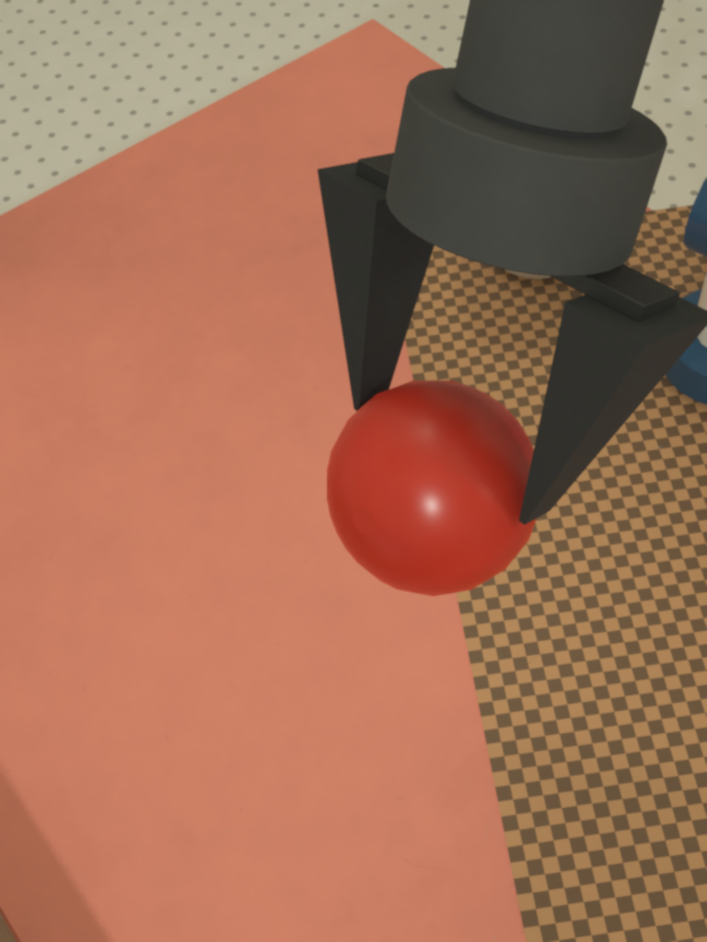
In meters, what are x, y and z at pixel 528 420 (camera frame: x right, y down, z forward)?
(0.119, -0.034, 0.788)

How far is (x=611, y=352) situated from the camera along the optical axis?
1.133ft

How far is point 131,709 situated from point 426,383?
0.35m

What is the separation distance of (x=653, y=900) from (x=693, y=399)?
0.34m

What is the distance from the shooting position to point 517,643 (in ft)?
2.27

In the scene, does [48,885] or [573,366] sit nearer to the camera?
[573,366]

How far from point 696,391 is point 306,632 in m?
0.31

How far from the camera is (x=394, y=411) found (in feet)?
1.35

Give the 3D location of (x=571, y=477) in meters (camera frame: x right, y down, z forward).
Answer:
(0.075, 0.002, 0.399)

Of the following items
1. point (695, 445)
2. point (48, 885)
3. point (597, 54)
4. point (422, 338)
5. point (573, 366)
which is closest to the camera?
point (597, 54)

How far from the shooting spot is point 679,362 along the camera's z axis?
77.3cm

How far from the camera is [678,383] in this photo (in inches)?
30.92

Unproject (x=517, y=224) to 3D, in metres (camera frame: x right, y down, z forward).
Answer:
(0.048, -0.072, 0.339)

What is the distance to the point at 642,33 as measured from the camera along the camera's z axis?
0.33 m

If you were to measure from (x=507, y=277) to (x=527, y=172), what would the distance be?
54.4 cm

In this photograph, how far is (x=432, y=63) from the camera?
1023 mm

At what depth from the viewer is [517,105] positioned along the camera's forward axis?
335mm

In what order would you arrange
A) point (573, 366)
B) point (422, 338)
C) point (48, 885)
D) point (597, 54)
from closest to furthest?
point (597, 54)
point (573, 366)
point (48, 885)
point (422, 338)

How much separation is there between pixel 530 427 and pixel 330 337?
0.16 m

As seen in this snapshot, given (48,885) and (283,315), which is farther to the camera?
(283,315)

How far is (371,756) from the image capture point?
65.8cm

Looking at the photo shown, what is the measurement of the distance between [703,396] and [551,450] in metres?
0.43

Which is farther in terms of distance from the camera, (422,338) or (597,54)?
(422,338)
